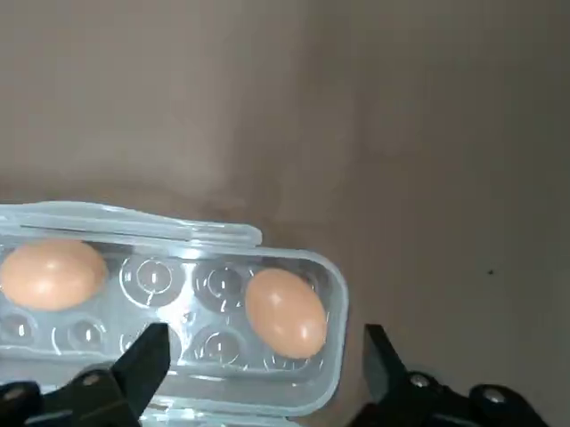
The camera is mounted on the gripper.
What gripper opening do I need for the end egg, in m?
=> approximately 0.041 m
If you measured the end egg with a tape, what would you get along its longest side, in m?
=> approximately 0.057 m
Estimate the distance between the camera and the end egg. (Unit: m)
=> approximately 0.193 m
